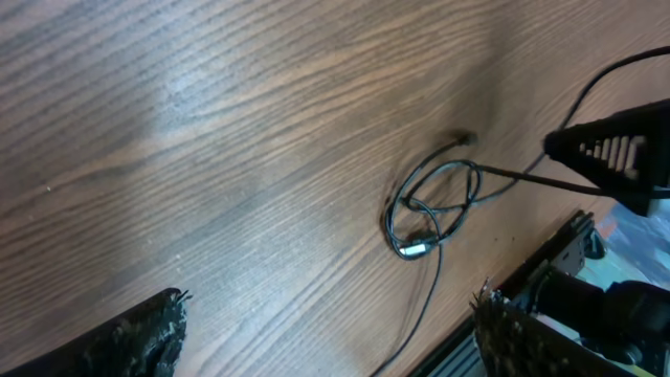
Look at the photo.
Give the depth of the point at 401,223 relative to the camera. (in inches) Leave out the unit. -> 14
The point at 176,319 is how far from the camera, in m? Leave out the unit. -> 0.09
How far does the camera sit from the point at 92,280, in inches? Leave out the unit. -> 9
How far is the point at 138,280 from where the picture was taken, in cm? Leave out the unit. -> 24
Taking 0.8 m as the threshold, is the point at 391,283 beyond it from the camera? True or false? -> False.
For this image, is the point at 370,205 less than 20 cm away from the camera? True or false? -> False.
